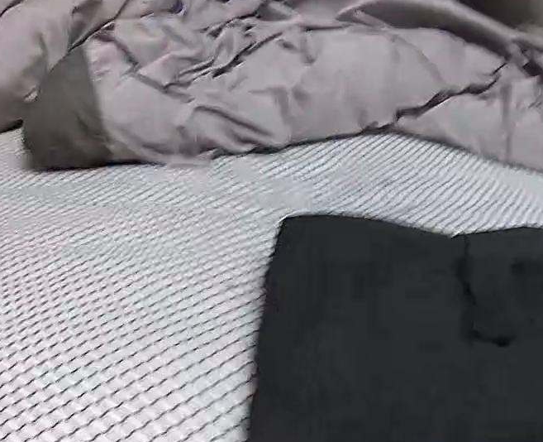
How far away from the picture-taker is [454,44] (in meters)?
0.77

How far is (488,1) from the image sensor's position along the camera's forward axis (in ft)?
3.06

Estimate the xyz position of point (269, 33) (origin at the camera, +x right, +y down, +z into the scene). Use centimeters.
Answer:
(-0.9, -29.5, 76.8)

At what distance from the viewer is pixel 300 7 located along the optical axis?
2.868 feet

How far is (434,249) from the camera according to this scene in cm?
38.2

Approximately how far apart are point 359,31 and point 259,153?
30.0cm

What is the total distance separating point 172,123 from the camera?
58.1cm

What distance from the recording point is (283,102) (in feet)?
2.12

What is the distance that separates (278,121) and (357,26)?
275mm

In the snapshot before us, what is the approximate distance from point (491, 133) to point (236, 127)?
384 mm

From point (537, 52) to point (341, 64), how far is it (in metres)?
0.37

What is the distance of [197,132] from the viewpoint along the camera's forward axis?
23.18 inches

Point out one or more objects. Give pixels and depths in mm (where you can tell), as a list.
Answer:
- honeycomb-patterned mattress (8, 364)
- crumpled grey duvet (298, 66): 702 mm
- black pants (497, 397)

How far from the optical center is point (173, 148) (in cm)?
58.2

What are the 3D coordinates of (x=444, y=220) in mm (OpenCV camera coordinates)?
(166, -3, 476)
